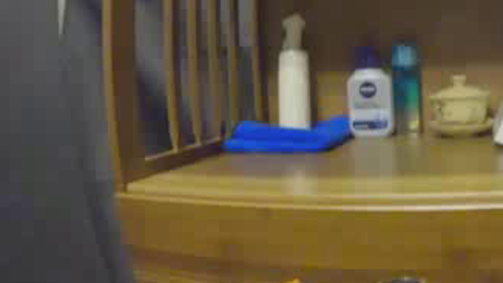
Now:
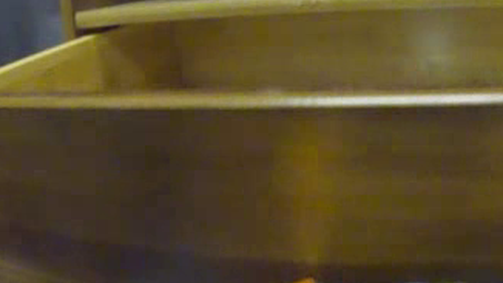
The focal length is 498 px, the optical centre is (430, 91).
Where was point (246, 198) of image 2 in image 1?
out of view
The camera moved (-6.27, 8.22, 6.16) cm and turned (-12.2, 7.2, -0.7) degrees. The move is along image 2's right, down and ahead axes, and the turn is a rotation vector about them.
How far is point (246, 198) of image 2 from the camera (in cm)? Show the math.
Same point in image 1: out of view, so can't triangulate
Estimated depth ≈ 12.9 cm
